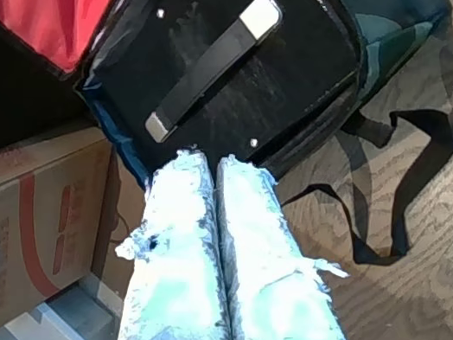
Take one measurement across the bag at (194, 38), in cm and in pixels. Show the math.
True span ≈ 41.2 cm
Edge pixels: (3, 38), (425, 38)
Span in the image = 425 - 3 = 422 px
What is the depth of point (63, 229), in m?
0.88
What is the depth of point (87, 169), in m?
0.83
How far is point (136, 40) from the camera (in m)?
0.55
